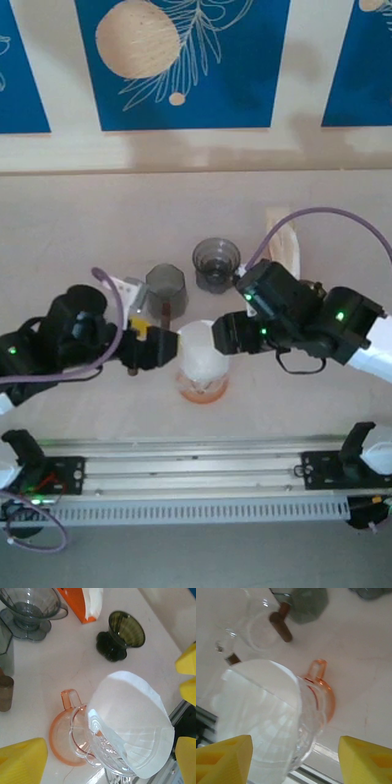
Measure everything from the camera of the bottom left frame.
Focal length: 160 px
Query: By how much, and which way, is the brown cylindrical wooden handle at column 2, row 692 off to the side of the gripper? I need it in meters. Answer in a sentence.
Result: Laterally, the brown cylindrical wooden handle at column 2, row 692 lies away from the gripper tips by 0.136 meters left.
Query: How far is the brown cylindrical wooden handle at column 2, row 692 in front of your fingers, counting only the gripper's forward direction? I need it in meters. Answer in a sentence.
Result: Ignoring sideways offset, the brown cylindrical wooden handle at column 2, row 692 is ahead of the fingertips along the tool axis by 0.106 meters.
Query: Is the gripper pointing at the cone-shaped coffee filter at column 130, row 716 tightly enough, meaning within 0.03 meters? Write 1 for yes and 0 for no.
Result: 0
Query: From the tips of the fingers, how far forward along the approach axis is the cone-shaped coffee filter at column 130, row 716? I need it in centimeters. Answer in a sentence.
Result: The cone-shaped coffee filter at column 130, row 716 lies ahead of the gripper tips, along the gripper axis, by 9.9 centimeters.
